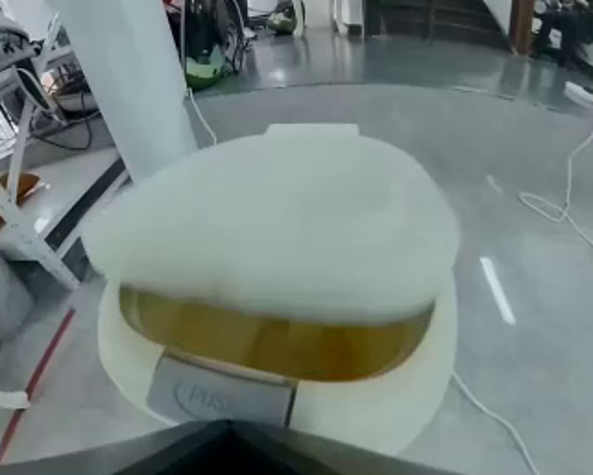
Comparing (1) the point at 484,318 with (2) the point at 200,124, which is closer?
(1) the point at 484,318

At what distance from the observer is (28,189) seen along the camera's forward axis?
69.9 centimetres

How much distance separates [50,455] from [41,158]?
119.2 centimetres

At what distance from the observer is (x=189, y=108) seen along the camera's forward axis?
2.768 feet

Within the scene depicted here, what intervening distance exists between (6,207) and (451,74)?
54.84 inches

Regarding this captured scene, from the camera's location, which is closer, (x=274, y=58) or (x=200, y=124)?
(x=200, y=124)

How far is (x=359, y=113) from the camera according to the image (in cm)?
84.5

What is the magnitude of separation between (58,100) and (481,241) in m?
1.531

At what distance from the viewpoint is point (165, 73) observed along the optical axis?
0.735m

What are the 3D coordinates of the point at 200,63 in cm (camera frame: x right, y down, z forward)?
(-29.5, -59.1, 83.6)

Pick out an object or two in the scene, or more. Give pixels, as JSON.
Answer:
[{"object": "lid", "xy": [274, 226]}]

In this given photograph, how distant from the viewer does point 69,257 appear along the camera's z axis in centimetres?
61.2

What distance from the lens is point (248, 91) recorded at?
0.821 meters

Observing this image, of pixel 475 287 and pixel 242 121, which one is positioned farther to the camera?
pixel 242 121

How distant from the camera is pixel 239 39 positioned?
3.322ft

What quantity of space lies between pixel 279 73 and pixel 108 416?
3.803ft

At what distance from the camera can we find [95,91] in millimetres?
641

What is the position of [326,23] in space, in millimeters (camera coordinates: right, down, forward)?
(403, -2346, 2779)
